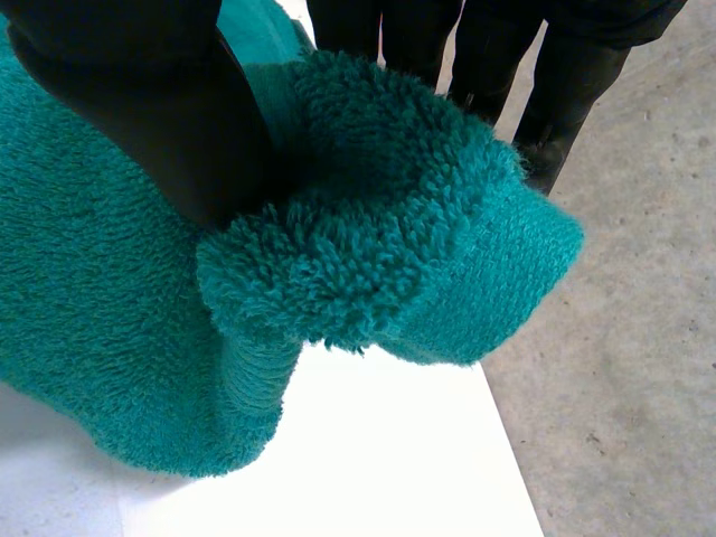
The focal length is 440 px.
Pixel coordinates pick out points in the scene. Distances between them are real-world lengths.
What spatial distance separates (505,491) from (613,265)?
0.317 metres

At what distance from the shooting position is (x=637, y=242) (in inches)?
21.84

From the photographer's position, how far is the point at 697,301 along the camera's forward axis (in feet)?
1.702

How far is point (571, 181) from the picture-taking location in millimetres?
599

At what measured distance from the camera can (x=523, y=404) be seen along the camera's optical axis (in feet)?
2.031

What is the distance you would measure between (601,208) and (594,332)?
0.164 m

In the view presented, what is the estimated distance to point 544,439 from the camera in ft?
1.978

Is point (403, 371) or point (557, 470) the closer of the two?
point (403, 371)

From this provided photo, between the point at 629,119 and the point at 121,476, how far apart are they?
2.147 feet

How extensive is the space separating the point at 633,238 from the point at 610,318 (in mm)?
106

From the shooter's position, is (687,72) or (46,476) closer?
(46,476)

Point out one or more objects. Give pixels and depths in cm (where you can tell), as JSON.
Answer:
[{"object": "fluffy towel", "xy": [369, 246]}, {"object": "desk", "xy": [337, 448], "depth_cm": 30.5}]

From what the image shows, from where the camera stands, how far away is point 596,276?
57.7cm

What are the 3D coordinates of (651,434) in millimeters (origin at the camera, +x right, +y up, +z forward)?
(367, -209, 537)

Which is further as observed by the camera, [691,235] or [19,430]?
[691,235]

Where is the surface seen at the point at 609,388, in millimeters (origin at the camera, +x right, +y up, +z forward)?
(329, -160, 564)

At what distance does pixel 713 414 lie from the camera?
506 mm

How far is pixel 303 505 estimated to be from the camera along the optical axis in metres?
0.262
